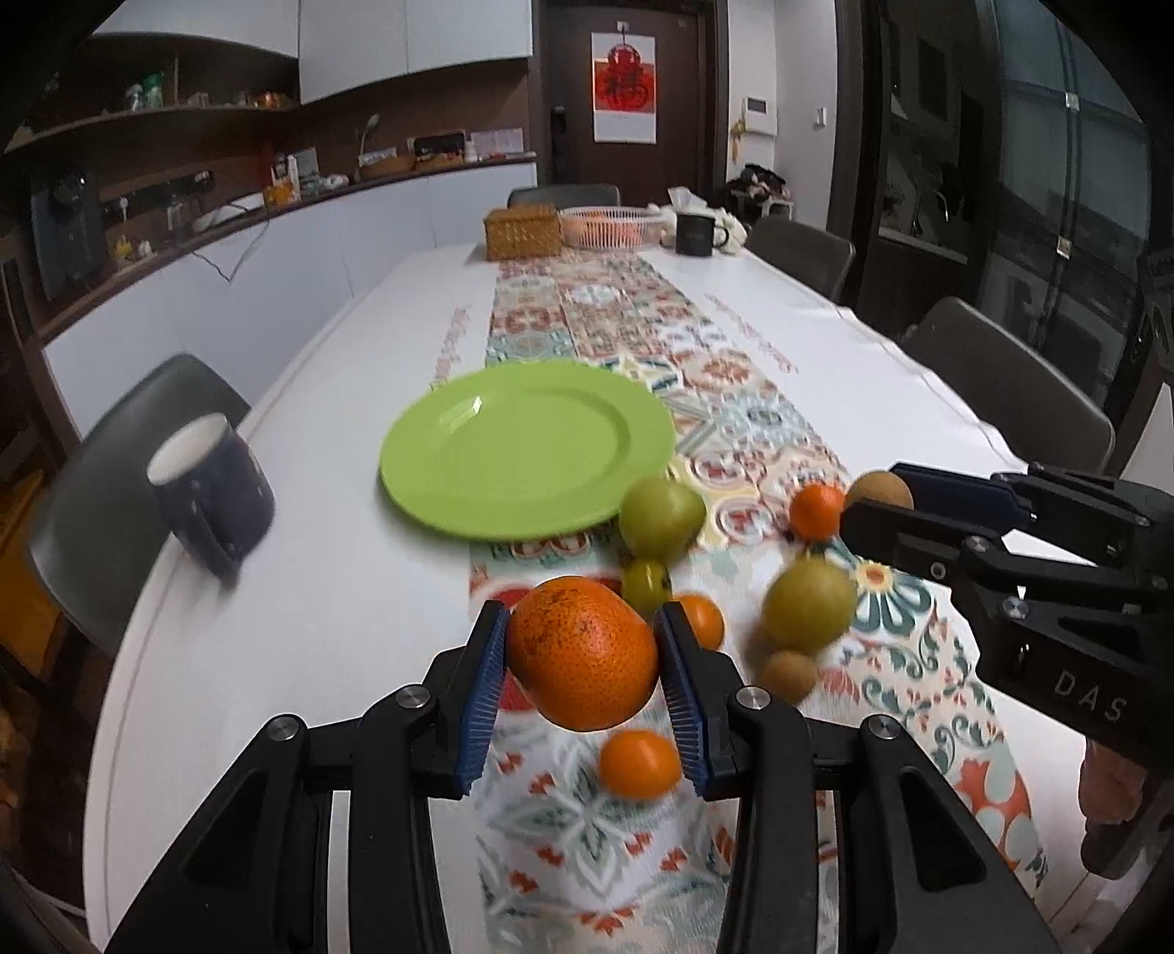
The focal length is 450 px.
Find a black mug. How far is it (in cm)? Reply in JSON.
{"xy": [694, 232], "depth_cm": 81.2}
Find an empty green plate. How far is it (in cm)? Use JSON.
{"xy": [525, 452], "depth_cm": 33.0}
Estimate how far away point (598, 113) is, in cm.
166.0
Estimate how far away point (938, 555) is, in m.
0.094
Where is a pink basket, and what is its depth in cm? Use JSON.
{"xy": [613, 224], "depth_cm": 83.3}
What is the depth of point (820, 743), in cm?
6.5
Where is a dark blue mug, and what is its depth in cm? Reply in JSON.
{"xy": [210, 498], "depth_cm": 22.2}
